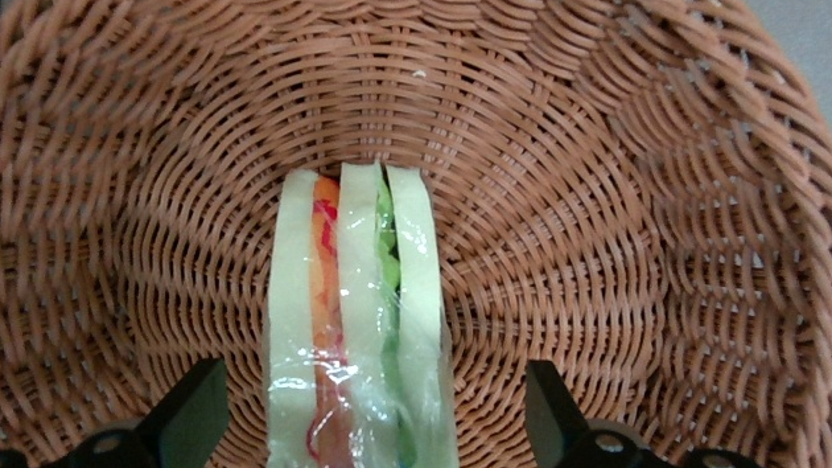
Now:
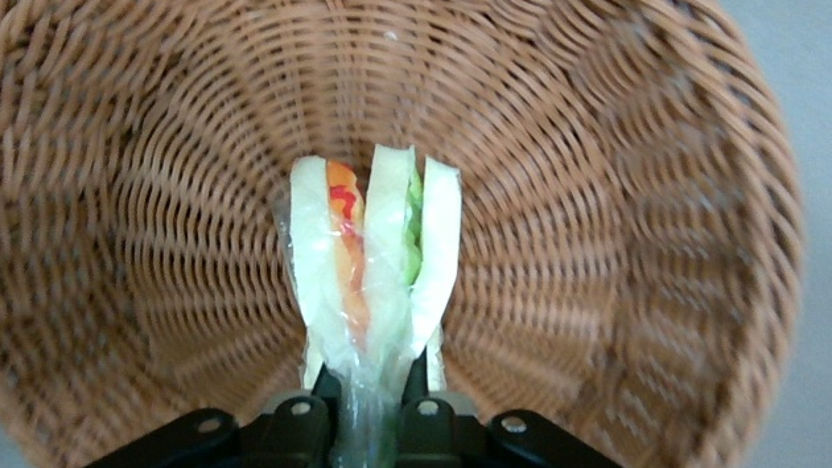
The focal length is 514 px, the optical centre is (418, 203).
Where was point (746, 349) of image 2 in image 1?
[804, 423]
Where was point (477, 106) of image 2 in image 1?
[508, 149]
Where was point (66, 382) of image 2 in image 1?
[60, 437]
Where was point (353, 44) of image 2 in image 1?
[379, 82]
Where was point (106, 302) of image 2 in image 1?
[105, 345]
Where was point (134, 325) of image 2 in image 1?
[134, 369]
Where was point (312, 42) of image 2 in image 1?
[335, 79]
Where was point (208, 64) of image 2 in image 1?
[223, 98]
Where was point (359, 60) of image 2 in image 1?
[386, 99]
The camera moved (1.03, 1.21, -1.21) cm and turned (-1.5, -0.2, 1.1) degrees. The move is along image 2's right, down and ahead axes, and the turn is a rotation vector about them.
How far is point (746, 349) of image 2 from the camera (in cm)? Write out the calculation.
In image 1: (804, 423)
Lens distortion: small
Corrected for the turn = (804, 423) rotated by (1.5, 0.2, -1.1) degrees = (807, 400)
Disparity in x = 807 - 746 = 61 px
Pixels from centre = 807 - 418 = 389 px
Depth = (focal length * move right - pixels from centre * move ahead) / disparity = (514 * 1.03 - 389 * (-1.21)) / 61 = (529.42 - (-470.69)) / 61 = 1000.11 / 61 = 16.4 cm
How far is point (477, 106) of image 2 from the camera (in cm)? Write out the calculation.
In image 1: (508, 149)
Lens distortion: small
Corrected for the turn = (508, 149) rotated by (1.5, 0.2, -1.1) degrees = (509, 134)
Disparity in x = 509 - 477 = 32 px
Pixels from centre = 509 - 418 = 91 px
Depth = (focal length * move right - pixels from centre * move ahead) / disparity = (514 * 1.03 - 91 * (-1.21)) / 32 = (529.42 - (-110.11)) / 32 = 639.53 / 32 = 20.0 cm
